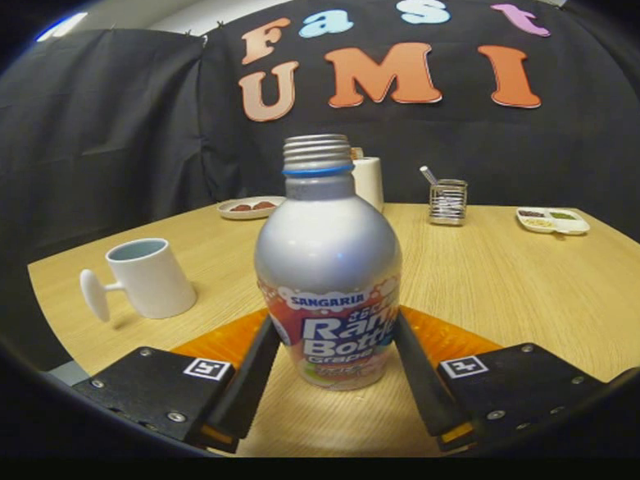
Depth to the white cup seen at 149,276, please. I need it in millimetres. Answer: It's about 224 millimetres away.
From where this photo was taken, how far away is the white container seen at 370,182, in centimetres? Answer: Depth: 54.7 centimetres.
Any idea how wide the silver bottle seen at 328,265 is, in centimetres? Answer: It measures about 6.0 centimetres.
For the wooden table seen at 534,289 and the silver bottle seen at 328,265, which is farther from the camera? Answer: It would be the wooden table.
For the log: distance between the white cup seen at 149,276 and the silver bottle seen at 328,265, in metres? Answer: Roughly 0.229 metres in a straight line.
